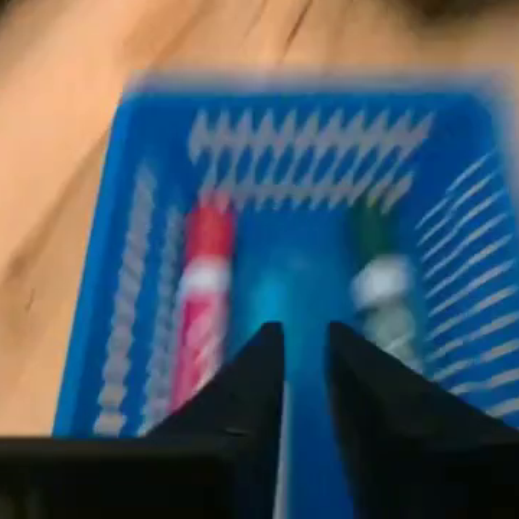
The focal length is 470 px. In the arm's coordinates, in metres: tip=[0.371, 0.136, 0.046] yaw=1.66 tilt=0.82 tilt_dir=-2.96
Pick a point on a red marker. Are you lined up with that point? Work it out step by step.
Red marker: at (206, 289)
Where the gripper would land if lowered vertically: (309, 389)
Error right in the image: about -0.033 m
Error up in the image: about 0.031 m
Image right, in the arm's axes = (cos(yaw), sin(yaw)) = (cos(1.66), sin(1.66)) = (-0.089, 0.996)
Image up, in the arm's axes = (-sin(yaw), cos(yaw)) = (-0.996, -0.089)
Move = error right * image right + error up * image up = -0.033 * (-0.089, 0.996) + 0.031 * (-0.996, -0.089) = (-0.028, -0.036) m
Goal = tip + move = (0.371, 0.136) + (-0.028, -0.036) = (0.343, 0.100) m
Distance to move = sqrt((-0.028)^2 + (-0.036)^2) = 0.046 m
Lined up (within 0.02 m)? 0.046 >= 0.02, so no
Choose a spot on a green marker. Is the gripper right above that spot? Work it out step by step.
Green marker: at (379, 281)
Where the gripper would land if lowered vertically: (309, 389)
Error right in the image: about 0.025 m
Error up in the image: about 0.033 m
Image right, in the arm's axes = (cos(yaw), sin(yaw)) = (cos(1.66), sin(1.66)) = (-0.089, 0.996)
Image up, in the arm's axes = (-sin(yaw), cos(yaw)) = (-0.996, -0.089)
Move = error right * image right + error up * image up = 0.025 * (-0.089, 0.996) + 0.033 * (-0.996, -0.089) = (-0.035, 0.022) m
Goal = tip + move = (0.371, 0.136) + (-0.035, 0.022) = (0.336, 0.158) m
Distance to move = sqrt((-0.035)^2 + 0.022^2) = 0.041 m
Lined up (within 0.02 m)? 0.041 >= 0.02, so no
